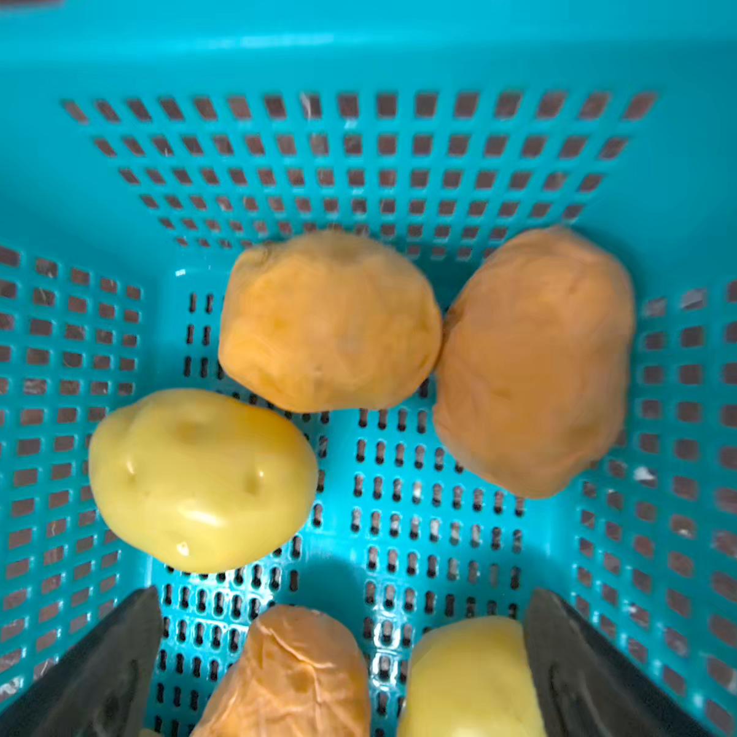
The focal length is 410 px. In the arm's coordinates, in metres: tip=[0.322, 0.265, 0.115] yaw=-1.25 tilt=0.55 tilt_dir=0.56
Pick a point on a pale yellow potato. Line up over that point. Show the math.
Pale yellow potato: at (470, 684)
Where the gripper would land: (374, 504)
Offset right in the image ~ 0.036 m
Offset up in the image ~ -0.046 m
Image right, in the arm's axes = (cos(yaw), sin(yaw)) = (cos(-1.25), sin(-1.25)) = (0.315, -0.949)
Image up, in the arm's axes = (-sin(yaw), cos(yaw)) = (0.949, 0.315)
Move = offset right * image right + offset up * image up = 0.036 * (0.315, -0.949) + (-0.046) * (0.949, 0.315) = (-0.032, -0.049) m
Goal = tip + move = (0.322, 0.265) + (-0.032, -0.049) = (0.290, 0.216) m
Distance to move = sqrt((-0.032)**2 + (-0.049)**2) = 0.059 m
Lined up before the move (within 0.02 m)? 0.059 >= 0.02, so no
